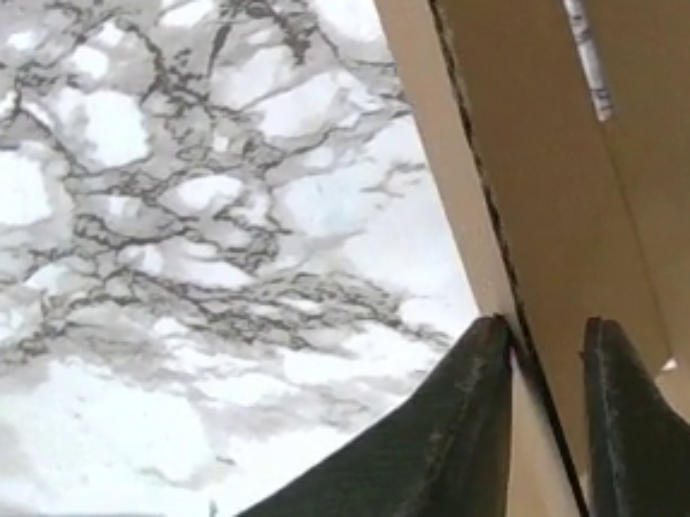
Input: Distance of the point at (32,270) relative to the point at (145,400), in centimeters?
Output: 5.0 centimeters
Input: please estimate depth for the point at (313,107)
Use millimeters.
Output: It's roughly 268 millimeters from the lens.
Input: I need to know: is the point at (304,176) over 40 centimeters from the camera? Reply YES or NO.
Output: NO
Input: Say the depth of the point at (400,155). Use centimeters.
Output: Its depth is about 26.1 centimeters.
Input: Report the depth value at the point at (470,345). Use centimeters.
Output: Looks like 13.0 centimeters.
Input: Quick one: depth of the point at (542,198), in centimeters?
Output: Estimated at 20.0 centimeters.
